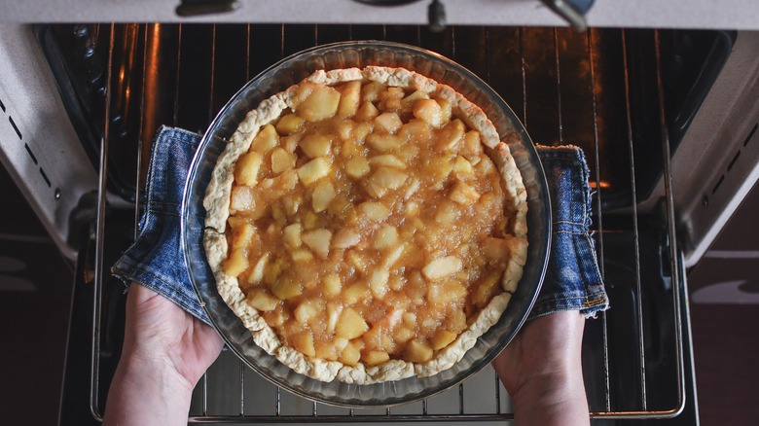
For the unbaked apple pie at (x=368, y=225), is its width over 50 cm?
Nope

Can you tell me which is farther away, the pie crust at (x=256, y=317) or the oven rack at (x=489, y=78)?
oven rack

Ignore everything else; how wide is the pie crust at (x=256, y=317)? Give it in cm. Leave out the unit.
23.5

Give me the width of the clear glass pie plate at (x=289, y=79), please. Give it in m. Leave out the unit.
0.276

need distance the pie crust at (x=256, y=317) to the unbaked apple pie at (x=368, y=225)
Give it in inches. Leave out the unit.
4.2

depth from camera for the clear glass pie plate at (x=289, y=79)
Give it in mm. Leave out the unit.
910

